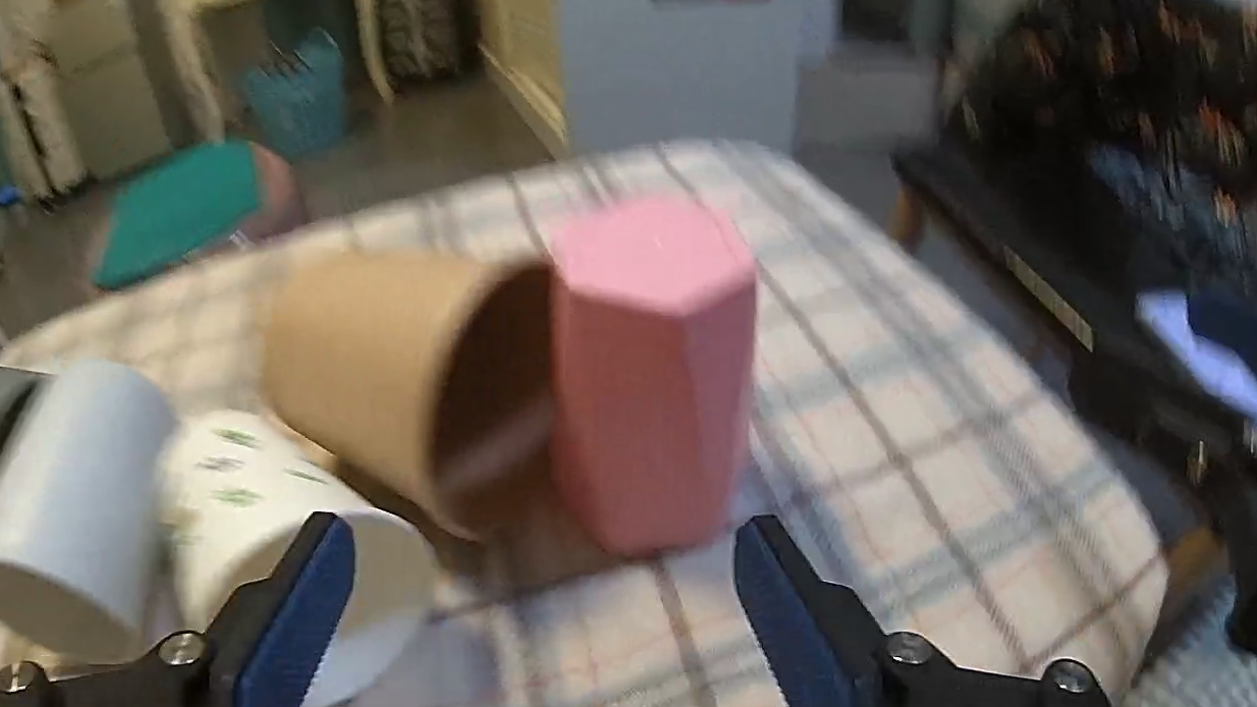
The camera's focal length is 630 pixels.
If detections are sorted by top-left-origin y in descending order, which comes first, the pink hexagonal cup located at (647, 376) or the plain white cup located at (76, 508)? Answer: the plain white cup
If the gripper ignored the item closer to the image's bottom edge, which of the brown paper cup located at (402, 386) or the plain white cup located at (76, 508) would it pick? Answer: the brown paper cup
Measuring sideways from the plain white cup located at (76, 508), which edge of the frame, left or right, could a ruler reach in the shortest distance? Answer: left
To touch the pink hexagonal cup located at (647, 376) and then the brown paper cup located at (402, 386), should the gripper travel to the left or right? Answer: left
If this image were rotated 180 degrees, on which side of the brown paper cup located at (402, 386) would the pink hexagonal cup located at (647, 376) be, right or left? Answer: left
